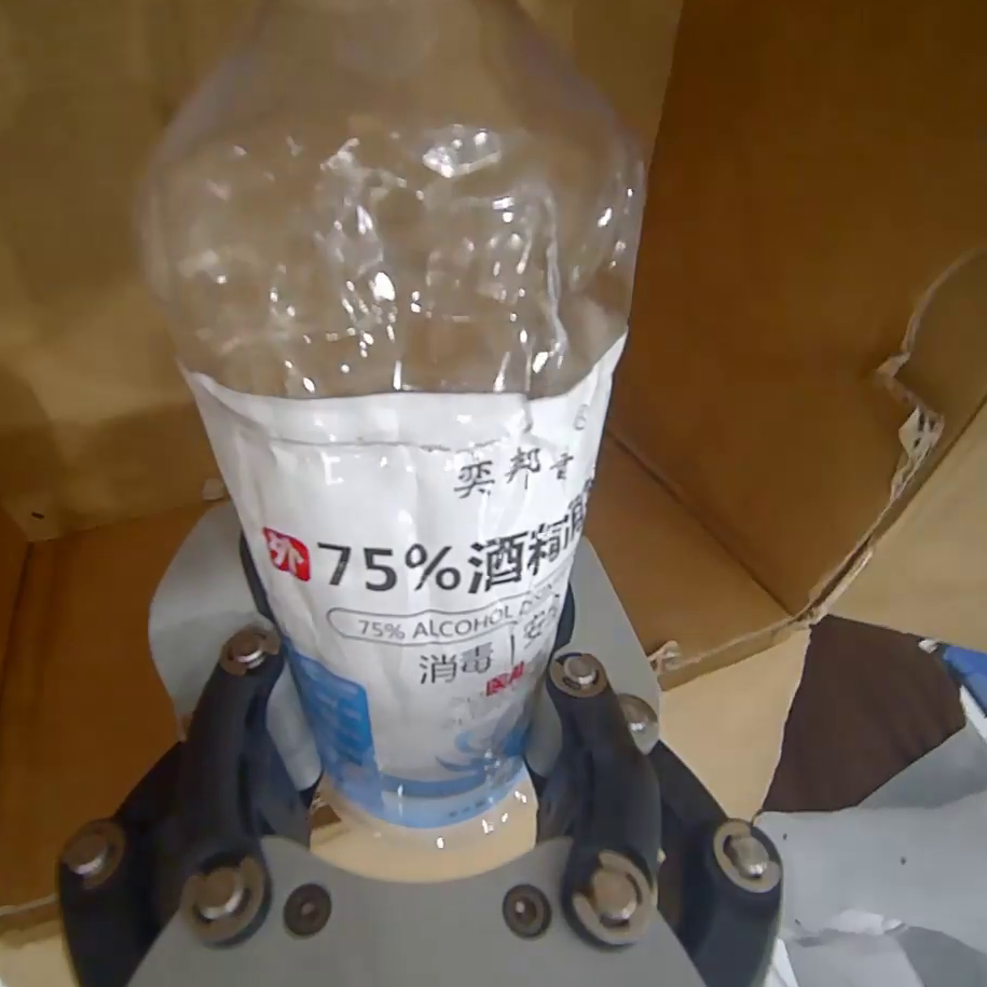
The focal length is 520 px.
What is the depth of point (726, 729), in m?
0.204
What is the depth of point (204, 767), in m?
0.074
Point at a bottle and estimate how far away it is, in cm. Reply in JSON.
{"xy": [391, 219], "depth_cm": 5.8}
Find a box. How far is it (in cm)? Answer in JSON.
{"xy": [875, 388], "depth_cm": 15.0}
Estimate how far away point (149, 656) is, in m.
0.179
